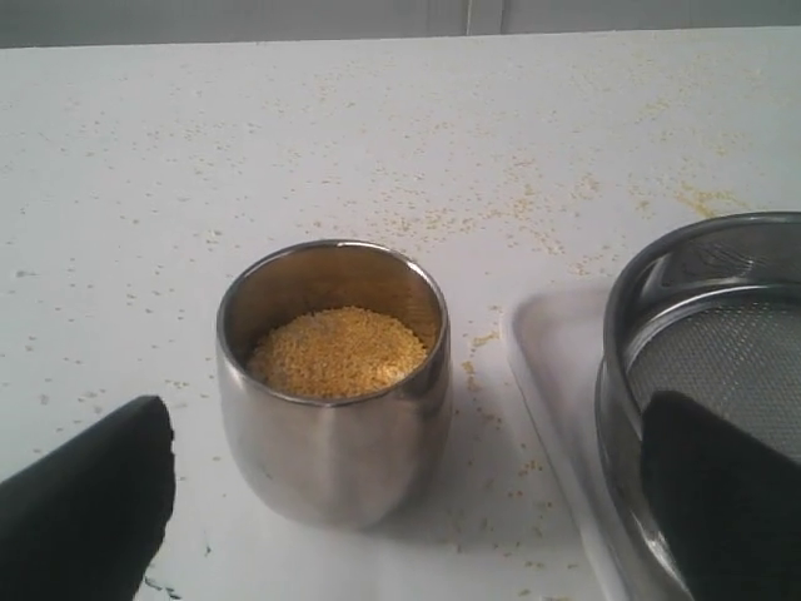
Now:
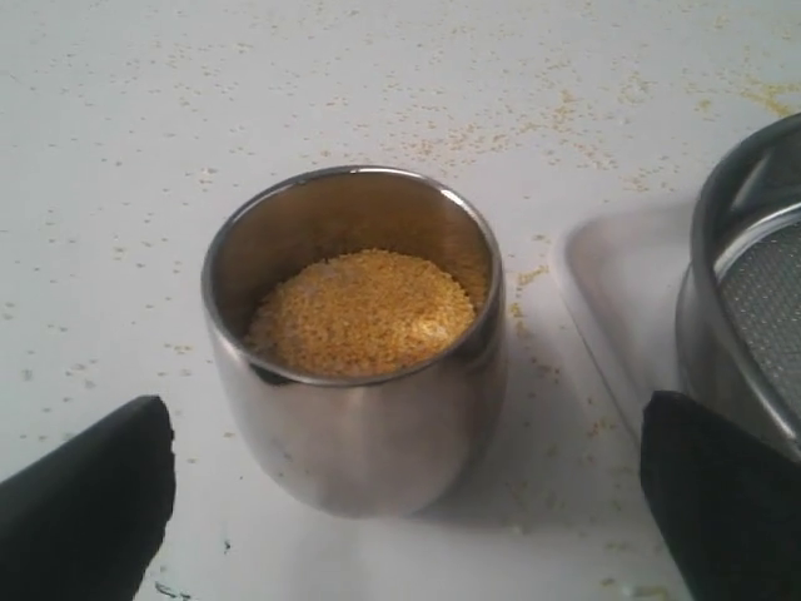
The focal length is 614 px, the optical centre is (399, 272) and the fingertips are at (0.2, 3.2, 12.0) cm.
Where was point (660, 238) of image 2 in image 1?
[593, 315]
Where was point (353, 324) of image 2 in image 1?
[330, 366]
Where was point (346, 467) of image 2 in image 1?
[315, 478]
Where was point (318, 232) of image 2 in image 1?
[309, 290]
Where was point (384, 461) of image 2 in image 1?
[346, 473]
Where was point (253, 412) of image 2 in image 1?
[245, 426]
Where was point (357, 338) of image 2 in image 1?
[332, 377]
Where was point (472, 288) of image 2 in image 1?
[428, 343]
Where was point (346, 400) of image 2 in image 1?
[319, 417]
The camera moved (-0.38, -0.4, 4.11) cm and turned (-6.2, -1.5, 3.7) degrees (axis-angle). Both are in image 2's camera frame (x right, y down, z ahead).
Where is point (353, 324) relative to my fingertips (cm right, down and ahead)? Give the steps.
Same point in image 1: (330, 366)
Lens distortion: small
Without the rotation = (330, 366) rotated by (6.2, 1.5, -3.7) degrees = (351, 302)
Disparity in y = 302 − 324 = -22 px
Pixels from centre = 302 − 272 = 30 px
Depth = (focal length × move down − pixels from centre × move ahead) ÷ disparity = (614 × (-0.4) − 30 × 4.11) ÷ (-22) = (-245.6 − 123.3) ÷ (-22) = -368.9 ÷ (-22) = 16.8 cm
Right of the camera = (x − centre x) × depth ÷ focal length = (353 − 399) × 16.8 ÷ 614 = -1.3 cm
Down from the camera = (y − centre y) × depth ÷ focal length = (324 − 272) × 16.8 ÷ 614 = 1.4 cm
Offset = (right, down, depth) − fingertips = (-1.3, 1.4, 16.8) − (0.2, 3.2, 12.0) = (-1.5, -1.8, 4.8) cm
Between the fingers? no
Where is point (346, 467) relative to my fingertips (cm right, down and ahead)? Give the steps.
Same point in image 1: (315, 478)
Lens distortion: small
Without the rotation = (315, 478) rotated by (6.2, 1.5, -3.7) degrees = (344, 410)
Disparity in y = 410 − 467 = -57 px
Pixels from centre = 410 − 272 = 138 px
Depth = (focal length × move down − pixels from centre × move ahead) ÷ disparity = (614 × (-0.4) − 138 × 4.11) ÷ (-57) = (-245.6 − 567.18) ÷ (-57) = -812.78 ÷ (-57) = 14.3 cm
Right of the camera = (x − centre x) × depth ÷ focal length = (346 − 399) × 14.3 ÷ 614 = -1.2 cm
Down from the camera = (y − centre y) × depth ÷ focal length = (467 − 272) × 14.3 ÷ 614 = 4.5 cm
Offset = (right, down, depth) − fingertips = (-1.2, 4.5, 14.3) − (0.2, 3.2, 12.0) = (-1.4, 1.3, 2.3) cm
Between the fingers? no
